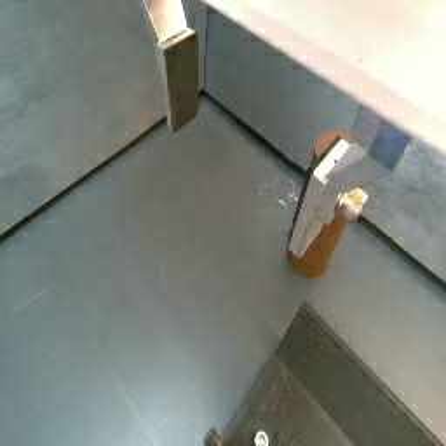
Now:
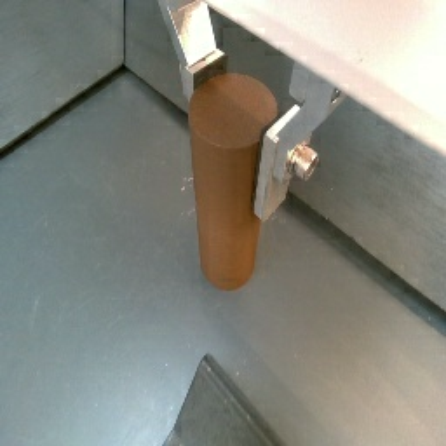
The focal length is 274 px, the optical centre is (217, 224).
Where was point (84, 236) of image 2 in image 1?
[190, 222]
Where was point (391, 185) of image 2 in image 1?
[422, 202]
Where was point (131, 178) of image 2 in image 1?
[220, 182]
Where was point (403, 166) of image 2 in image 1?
[432, 189]
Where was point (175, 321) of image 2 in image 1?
[265, 286]
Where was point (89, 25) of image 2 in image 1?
hidden
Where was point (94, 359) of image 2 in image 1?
[211, 307]
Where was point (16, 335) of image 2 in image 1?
[153, 287]
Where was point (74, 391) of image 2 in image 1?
[200, 326]
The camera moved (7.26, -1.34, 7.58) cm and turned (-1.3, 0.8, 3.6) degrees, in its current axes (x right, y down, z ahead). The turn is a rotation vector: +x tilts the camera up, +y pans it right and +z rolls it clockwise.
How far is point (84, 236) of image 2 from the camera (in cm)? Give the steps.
Match in image 1: (190, 222)
Lens distortion: small
Corrected for the turn = (190, 222) rotated by (1.3, -0.8, -3.6) degrees = (186, 218)
Disparity in x = 186 - 84 = 102 px
Pixels from centre = 186 - 217 = -31 px
Depth = (focal length × move right - pixels from centre × move ahead) / disparity = (274 × 7.26 - (-31) × 7.58) / 102 = (1989.24 - (-234.98)) / 102 = 2224.22 / 102 = 21.8 cm
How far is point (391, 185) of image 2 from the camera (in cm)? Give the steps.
Match in image 1: (422, 202)
Lens distortion: small, but non-square pixels can throw off triangulation
Estimated depth ≈ 18.5 cm
